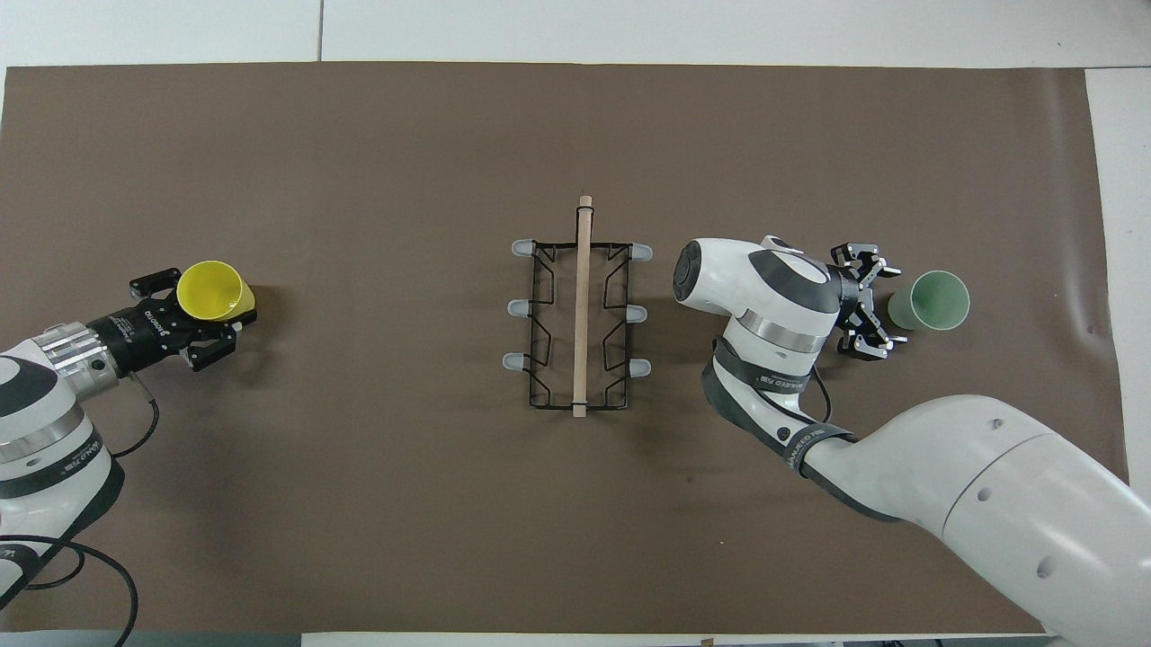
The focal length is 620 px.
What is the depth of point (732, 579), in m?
0.817
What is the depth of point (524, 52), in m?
0.904
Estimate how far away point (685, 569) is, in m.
0.818
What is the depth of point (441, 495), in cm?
83.7
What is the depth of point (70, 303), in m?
0.865
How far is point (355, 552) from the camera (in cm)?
82.0
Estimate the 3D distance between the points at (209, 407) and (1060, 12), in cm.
135.3
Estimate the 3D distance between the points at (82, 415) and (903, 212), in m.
1.033
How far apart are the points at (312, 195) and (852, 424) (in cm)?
82.0
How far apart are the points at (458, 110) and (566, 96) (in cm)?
15.8
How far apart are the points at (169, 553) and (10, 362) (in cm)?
34.3
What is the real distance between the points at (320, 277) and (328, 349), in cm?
10.2
